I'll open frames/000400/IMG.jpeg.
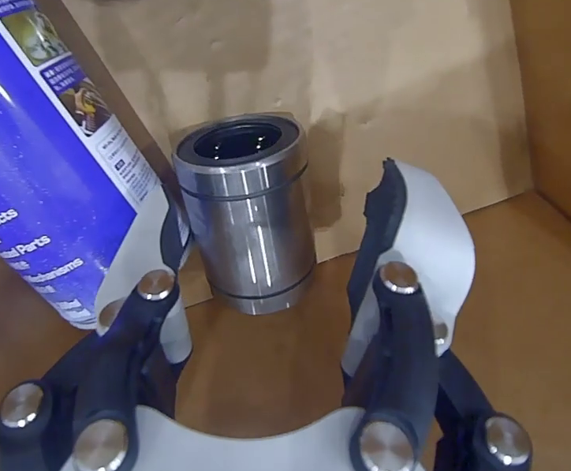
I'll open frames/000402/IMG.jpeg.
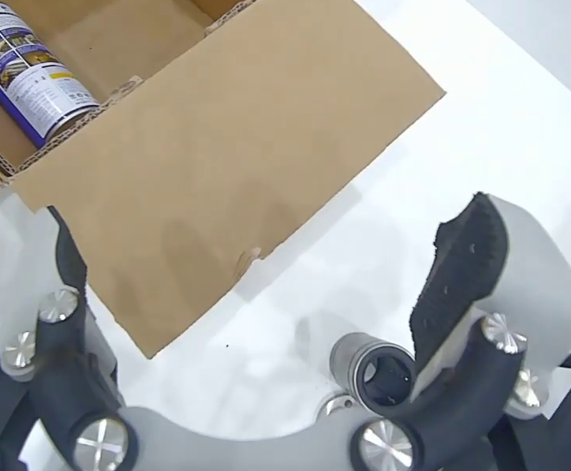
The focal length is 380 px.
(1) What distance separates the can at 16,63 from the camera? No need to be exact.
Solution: About 281 mm
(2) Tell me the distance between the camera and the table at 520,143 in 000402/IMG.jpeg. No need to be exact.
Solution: About 409 mm
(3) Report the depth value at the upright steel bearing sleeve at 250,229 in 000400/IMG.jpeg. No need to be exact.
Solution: About 140 mm
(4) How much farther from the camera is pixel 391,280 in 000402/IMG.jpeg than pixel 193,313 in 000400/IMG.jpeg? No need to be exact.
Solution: 151 mm
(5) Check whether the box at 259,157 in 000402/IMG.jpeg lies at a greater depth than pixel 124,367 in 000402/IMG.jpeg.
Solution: No
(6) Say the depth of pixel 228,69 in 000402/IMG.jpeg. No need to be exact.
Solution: About 207 mm
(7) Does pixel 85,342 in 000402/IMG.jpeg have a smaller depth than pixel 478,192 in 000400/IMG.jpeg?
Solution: Yes
